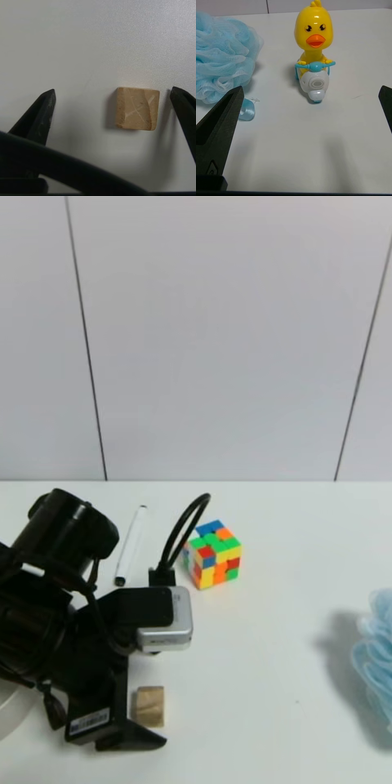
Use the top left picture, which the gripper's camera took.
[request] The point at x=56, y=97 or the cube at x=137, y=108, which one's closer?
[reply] cube at x=137, y=108
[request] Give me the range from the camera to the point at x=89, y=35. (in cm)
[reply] 13
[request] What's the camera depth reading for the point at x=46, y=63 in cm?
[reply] 13
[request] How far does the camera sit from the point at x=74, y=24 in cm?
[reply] 13
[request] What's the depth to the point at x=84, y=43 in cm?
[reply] 13
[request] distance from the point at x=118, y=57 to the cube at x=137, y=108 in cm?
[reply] 4
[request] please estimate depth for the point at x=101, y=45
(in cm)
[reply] 13
